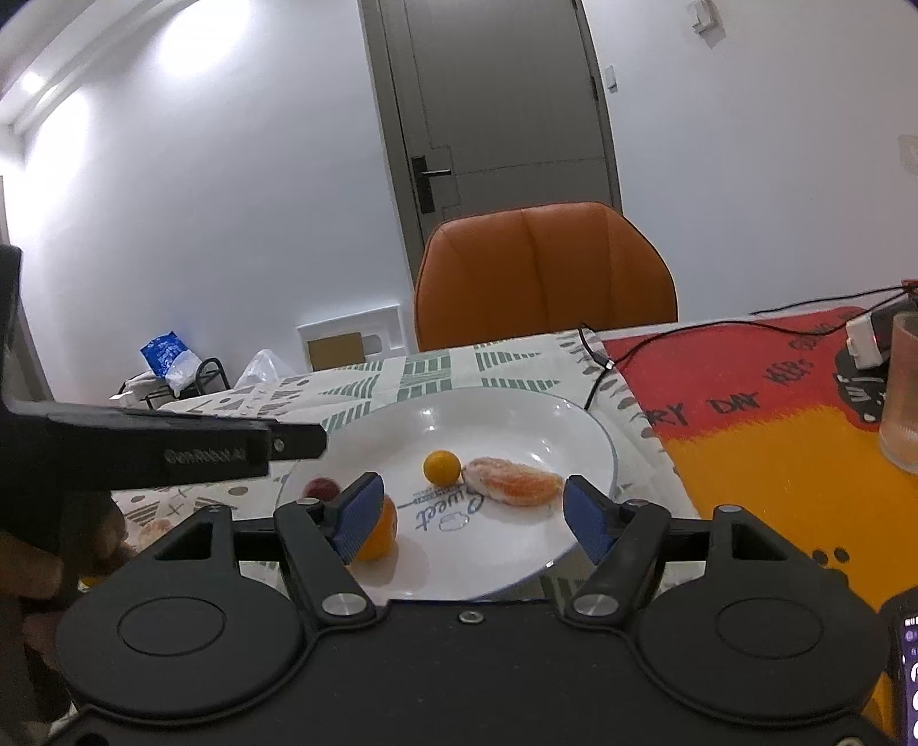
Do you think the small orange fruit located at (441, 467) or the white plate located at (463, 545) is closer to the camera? The white plate.
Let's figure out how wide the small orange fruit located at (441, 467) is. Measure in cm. 2.5 centimeters.
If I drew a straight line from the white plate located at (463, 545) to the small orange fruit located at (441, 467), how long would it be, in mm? 61 millimeters.
